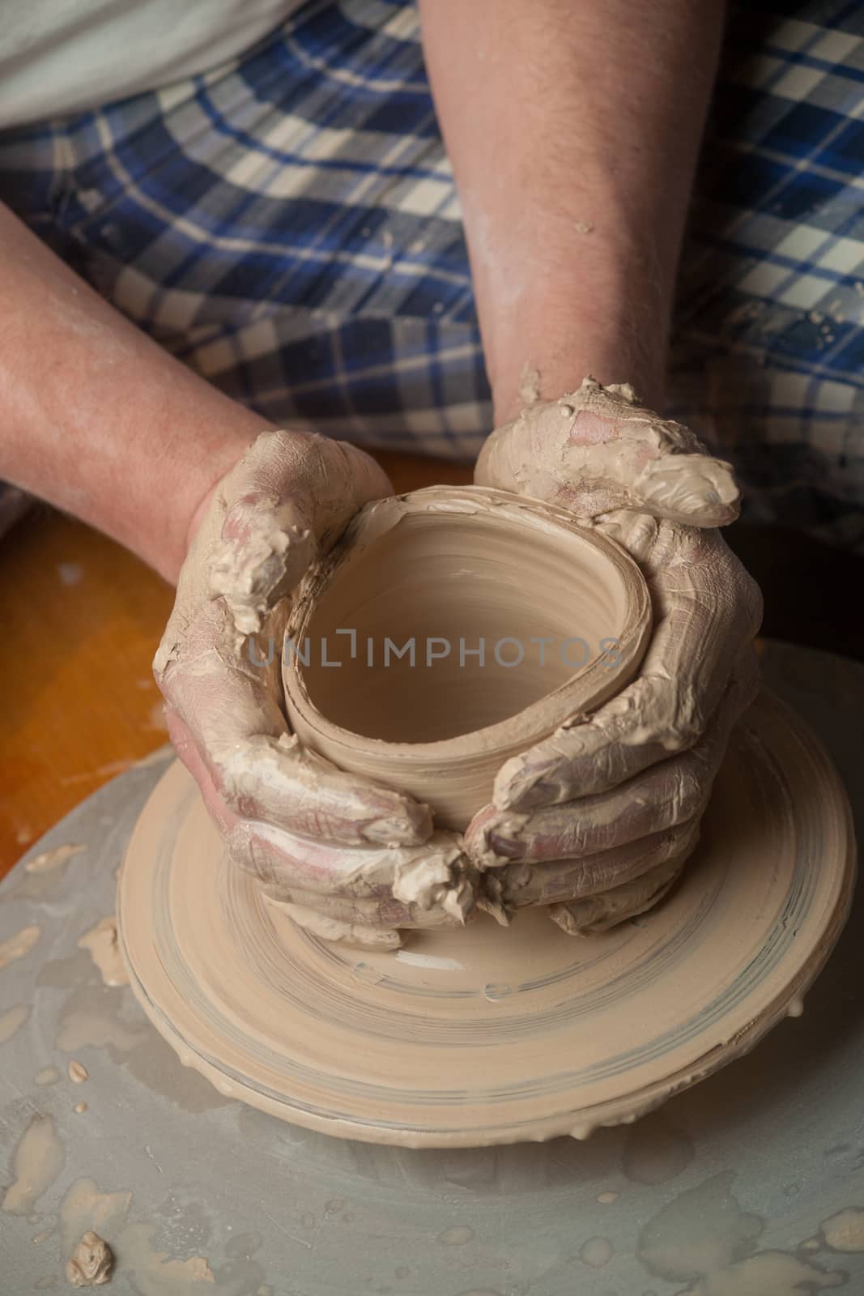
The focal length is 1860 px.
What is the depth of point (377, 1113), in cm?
55.2
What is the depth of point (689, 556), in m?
0.588
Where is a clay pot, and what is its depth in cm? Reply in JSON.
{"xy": [459, 639], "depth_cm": 66.9}
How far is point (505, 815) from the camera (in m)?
0.535
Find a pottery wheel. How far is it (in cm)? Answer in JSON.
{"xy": [491, 980], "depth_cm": 58.3}
